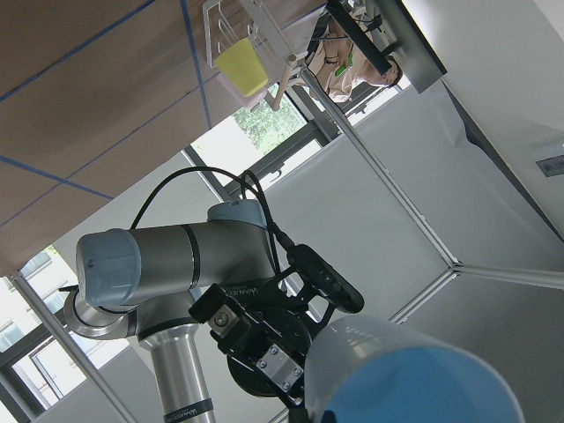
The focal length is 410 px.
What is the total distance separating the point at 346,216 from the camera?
9.015ft

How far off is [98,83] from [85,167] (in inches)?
12.96

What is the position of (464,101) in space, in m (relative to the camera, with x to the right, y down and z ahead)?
(1.284, -0.790, 2.883)

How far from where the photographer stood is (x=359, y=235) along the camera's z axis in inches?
108.12

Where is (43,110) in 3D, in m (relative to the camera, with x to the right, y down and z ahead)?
(-0.384, -0.166, 0.657)

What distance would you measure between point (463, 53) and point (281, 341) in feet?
8.98

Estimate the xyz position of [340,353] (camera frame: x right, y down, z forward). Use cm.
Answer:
(2.7, 6.5, 19.1)

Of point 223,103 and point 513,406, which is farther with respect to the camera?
point 223,103

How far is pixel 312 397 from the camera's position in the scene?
0.19 m

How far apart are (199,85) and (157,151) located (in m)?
0.30

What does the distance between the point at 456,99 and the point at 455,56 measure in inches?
15.14

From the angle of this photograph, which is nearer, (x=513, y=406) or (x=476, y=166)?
(x=513, y=406)

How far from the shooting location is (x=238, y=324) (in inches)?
13.63

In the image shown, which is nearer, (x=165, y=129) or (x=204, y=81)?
(x=204, y=81)

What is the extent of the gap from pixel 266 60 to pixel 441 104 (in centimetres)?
251.6

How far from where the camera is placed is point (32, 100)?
613mm

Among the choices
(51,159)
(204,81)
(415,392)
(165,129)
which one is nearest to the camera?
(415,392)

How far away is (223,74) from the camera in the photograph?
2.572 feet

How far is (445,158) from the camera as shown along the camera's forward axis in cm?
294.1

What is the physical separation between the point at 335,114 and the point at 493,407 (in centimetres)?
130.6

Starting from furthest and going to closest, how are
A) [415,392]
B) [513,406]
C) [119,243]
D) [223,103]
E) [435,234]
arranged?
1. [435,234]
2. [223,103]
3. [119,243]
4. [415,392]
5. [513,406]

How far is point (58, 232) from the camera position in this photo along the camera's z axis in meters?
1.25

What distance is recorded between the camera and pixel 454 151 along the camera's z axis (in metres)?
2.95
